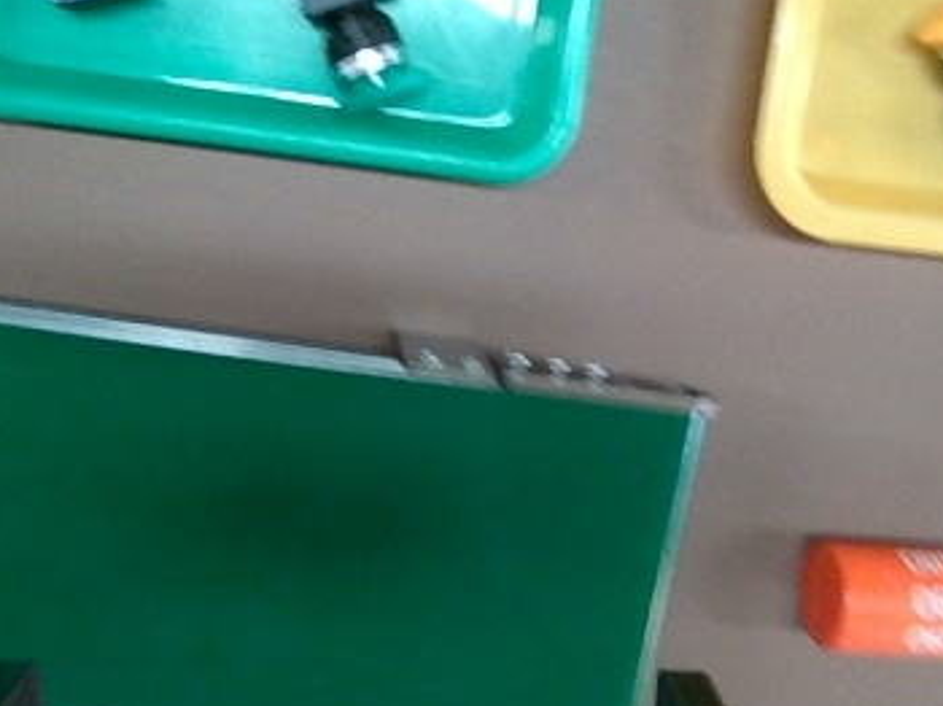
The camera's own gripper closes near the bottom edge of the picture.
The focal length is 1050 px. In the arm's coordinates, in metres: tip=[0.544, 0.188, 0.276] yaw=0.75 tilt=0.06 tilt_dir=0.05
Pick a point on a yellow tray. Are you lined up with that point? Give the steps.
Yellow tray: pixel (825, 71)
Going straight down, the gripper lands at: (365, 397)
Error right in the image ~ 0.190 m
Error up in the image ~ 0.118 m
Image right, in the arm's axes = (cos(yaw), sin(yaw)) = (cos(0.75), sin(0.75)) = (0.732, 0.682)
Image up, in the arm's axes = (-sin(yaw), cos(yaw)) = (-0.682, 0.732)
Move = error right * image right + error up * image up = 0.190 * (0.732, 0.682) + 0.118 * (-0.682, 0.732) = (0.059, 0.216) m
Target = tip + move = (0.544, 0.188) + (0.059, 0.216) = (0.603, 0.404) m
Distance to move = sqrt(0.059**2 + 0.216**2) = 0.224 m
Lined up (within 0.02 m)? 0.224 >= 0.02, so no
